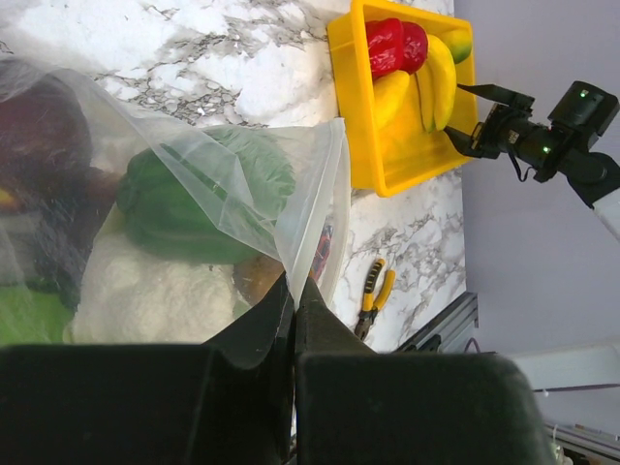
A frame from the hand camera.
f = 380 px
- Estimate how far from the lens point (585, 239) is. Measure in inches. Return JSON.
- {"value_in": 29.6}
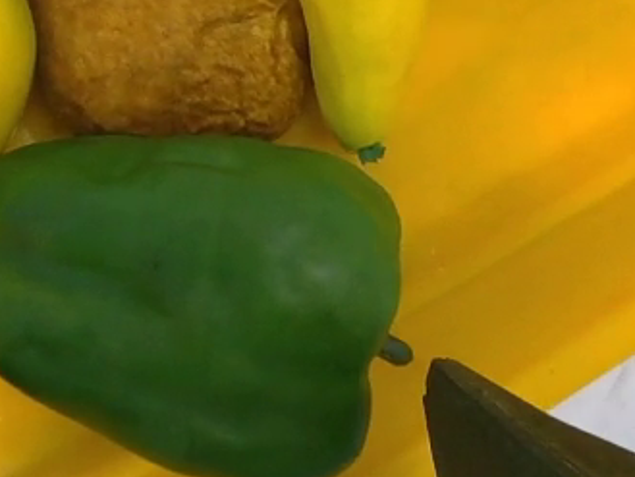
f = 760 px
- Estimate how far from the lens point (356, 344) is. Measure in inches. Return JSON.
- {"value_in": 5.6}
